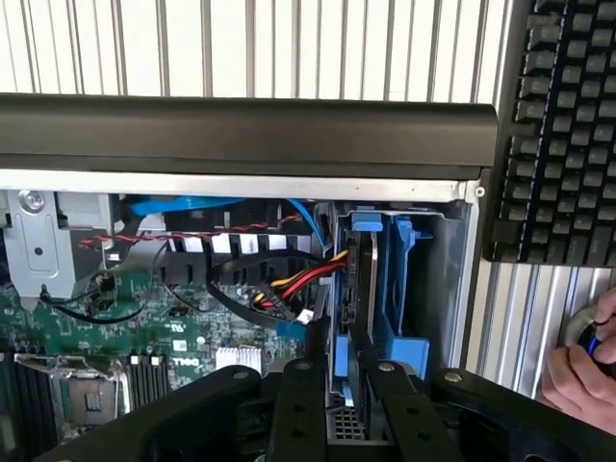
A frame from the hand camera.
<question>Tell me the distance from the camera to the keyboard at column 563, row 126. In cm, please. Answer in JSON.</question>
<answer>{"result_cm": 31.1}</answer>
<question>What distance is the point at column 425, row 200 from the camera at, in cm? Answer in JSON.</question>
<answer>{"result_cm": 19.1}</answer>
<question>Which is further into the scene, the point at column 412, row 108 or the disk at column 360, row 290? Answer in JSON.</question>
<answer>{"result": "disk at column 360, row 290"}</answer>
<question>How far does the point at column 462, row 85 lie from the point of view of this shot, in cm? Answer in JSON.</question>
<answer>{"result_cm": 34.4}</answer>
